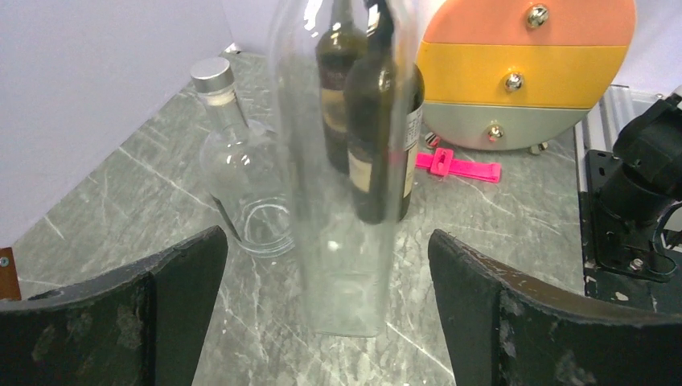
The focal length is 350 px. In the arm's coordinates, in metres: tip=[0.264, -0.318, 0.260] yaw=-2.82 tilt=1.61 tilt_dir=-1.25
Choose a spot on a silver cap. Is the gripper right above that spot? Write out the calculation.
Silver cap: pixel (212, 75)
Where the gripper would land: (352, 381)
Gap right in the picture ≈ -0.097 m
Gap up in the picture ≈ 0.162 m
Picture right, in the arm's axes = (cos(yaw), sin(yaw)) = (cos(-2.82), sin(-2.82)) = (-0.949, -0.316)
Picture up, in the arm's axes = (-sin(yaw), cos(yaw)) = (0.316, -0.949)
Move = gap right * picture right + gap up * picture up = -0.097 * (-0.949, -0.316) + 0.162 * (0.316, -0.949) = (0.143, -0.123) m
Target = tip + move = (0.264, -0.318) + (0.143, -0.123) = (0.407, -0.441) m
Length of the move = sqrt(0.143^2 + (-0.123)^2) = 0.189 m
Lined up (within 0.02 m)? 0.189 >= 0.02, so no
